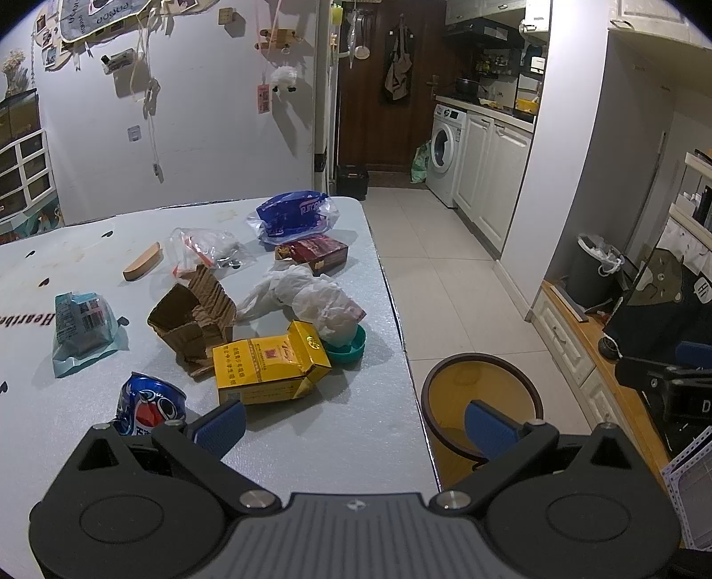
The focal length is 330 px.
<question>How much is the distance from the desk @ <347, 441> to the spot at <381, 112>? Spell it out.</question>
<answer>three hundred fourteen centimetres</answer>
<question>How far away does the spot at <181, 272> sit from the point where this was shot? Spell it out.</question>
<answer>forty-one centimetres</answer>
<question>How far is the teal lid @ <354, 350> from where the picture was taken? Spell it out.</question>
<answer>thirty-three centimetres</answer>
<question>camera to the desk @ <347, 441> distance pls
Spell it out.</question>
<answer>twenty-six centimetres</answer>
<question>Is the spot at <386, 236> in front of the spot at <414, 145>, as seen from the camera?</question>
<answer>yes</answer>
